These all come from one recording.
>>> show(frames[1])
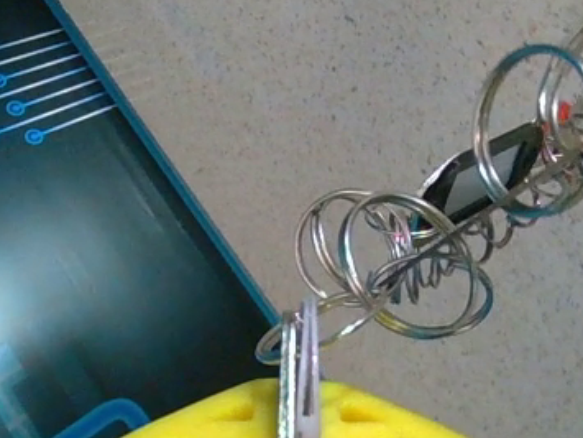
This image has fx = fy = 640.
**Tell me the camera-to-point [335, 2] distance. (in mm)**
404 mm

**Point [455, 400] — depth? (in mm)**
488 mm

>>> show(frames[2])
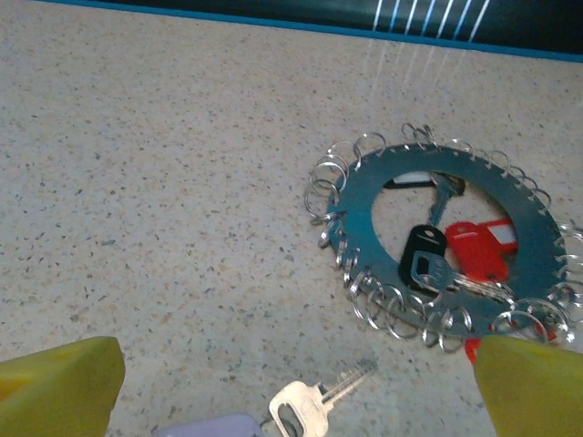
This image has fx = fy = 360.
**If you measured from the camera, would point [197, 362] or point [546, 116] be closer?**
Point [197, 362]

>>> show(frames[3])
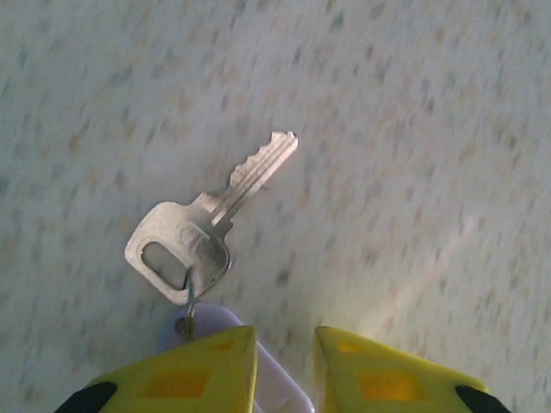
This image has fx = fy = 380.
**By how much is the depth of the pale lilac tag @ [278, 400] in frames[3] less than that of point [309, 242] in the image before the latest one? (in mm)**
114 mm

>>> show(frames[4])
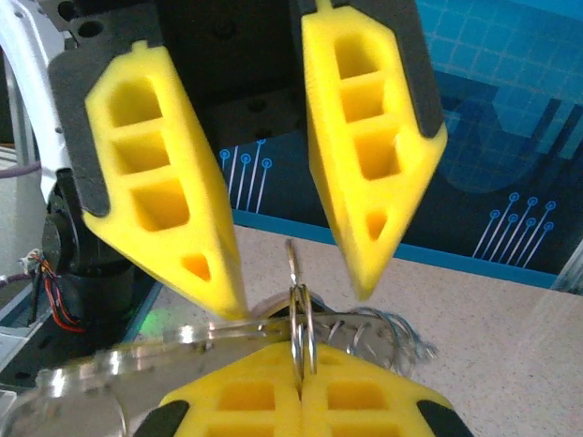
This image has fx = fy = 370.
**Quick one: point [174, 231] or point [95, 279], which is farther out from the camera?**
Point [95, 279]

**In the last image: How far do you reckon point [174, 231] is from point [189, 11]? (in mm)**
60 mm

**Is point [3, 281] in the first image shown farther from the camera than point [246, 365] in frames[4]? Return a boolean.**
True

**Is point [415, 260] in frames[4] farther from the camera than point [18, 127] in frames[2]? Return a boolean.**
True

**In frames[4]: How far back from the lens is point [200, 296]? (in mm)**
75 mm

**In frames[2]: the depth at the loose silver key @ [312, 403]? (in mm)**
154 mm

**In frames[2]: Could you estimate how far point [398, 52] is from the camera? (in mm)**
358 mm

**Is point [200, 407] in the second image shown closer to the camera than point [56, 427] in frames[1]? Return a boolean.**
True

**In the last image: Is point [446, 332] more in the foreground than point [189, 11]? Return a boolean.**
False

